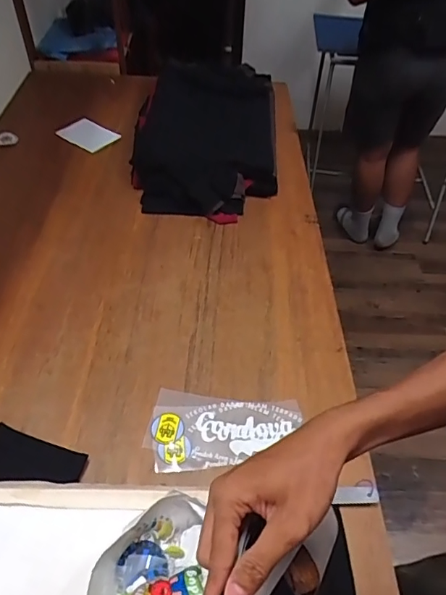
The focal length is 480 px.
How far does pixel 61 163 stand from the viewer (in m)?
1.277

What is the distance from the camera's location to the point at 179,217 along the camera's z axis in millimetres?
1097

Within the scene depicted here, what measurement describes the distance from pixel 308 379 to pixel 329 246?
1485 mm

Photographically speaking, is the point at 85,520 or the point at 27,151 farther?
the point at 27,151

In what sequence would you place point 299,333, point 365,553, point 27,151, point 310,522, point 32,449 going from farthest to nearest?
point 27,151 → point 299,333 → point 32,449 → point 365,553 → point 310,522

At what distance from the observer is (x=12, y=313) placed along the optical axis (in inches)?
35.94

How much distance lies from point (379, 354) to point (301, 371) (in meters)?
1.111

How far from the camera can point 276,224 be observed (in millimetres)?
1157

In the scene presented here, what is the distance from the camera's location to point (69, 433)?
765mm

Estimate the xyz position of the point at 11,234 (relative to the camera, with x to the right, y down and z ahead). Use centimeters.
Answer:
(-48.1, -14.2, 108.1)

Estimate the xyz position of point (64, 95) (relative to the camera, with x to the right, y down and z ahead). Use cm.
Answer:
(-48.0, -60.9, 143.5)

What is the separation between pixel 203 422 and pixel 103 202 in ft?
2.115

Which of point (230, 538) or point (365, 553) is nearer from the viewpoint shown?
point (230, 538)

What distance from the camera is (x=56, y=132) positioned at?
135.3 centimetres

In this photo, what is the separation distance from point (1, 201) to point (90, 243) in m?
0.290

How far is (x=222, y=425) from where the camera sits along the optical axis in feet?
2.580

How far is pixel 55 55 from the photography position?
65.69 inches

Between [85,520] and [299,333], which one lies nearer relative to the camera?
[85,520]

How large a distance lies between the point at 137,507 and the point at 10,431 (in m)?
0.335

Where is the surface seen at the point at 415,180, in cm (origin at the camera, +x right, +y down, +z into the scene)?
(98.6, -59.8, 243.0)

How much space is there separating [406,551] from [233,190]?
1142 mm

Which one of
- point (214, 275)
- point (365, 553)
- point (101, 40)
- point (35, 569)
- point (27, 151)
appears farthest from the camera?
point (101, 40)

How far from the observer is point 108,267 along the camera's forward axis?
1.021 m
